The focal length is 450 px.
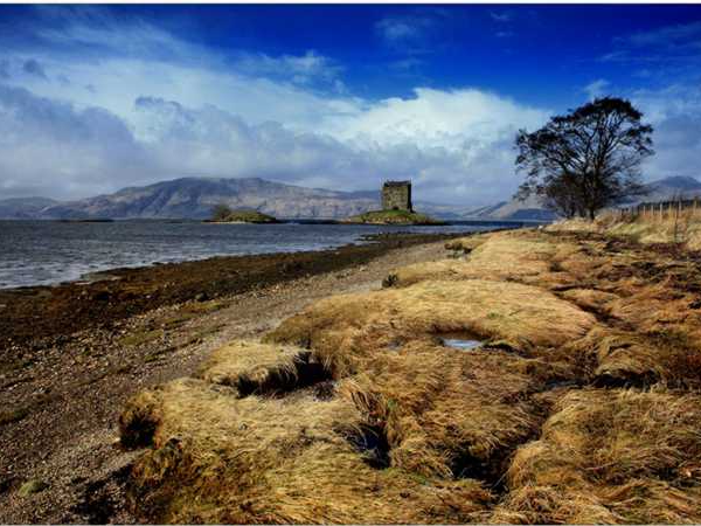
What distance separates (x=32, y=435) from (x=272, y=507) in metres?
4.34

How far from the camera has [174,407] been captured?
514 centimetres

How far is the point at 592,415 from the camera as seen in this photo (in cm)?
440

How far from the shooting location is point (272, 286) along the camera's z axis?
1843 cm

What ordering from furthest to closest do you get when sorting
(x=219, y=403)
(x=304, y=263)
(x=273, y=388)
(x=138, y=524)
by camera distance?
1. (x=304, y=263)
2. (x=273, y=388)
3. (x=219, y=403)
4. (x=138, y=524)

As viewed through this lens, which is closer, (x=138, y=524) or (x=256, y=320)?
(x=138, y=524)

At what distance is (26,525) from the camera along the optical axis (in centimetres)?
385

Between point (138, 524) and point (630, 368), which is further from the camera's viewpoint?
point (630, 368)

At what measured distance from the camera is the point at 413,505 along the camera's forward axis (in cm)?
338

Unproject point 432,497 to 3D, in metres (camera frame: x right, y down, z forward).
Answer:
(0.64, 1.83, 3.47)

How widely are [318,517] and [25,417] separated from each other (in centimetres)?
545

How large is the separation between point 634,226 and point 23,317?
3047 cm

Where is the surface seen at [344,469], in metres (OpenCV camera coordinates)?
(-0.05, 1.75, 3.80)

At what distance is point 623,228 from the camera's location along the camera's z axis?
27.5 meters

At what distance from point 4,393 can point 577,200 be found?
41464 mm

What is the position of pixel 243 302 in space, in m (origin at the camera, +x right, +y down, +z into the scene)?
(-3.51, 1.29, 14.86)

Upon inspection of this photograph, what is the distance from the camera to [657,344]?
628cm

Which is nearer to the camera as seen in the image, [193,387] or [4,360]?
[193,387]

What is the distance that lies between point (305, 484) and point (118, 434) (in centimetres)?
295

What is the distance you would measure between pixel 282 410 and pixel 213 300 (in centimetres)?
1158

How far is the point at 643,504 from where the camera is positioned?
315 centimetres

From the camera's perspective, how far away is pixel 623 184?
3432 cm

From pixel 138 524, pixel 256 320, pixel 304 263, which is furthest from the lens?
pixel 304 263
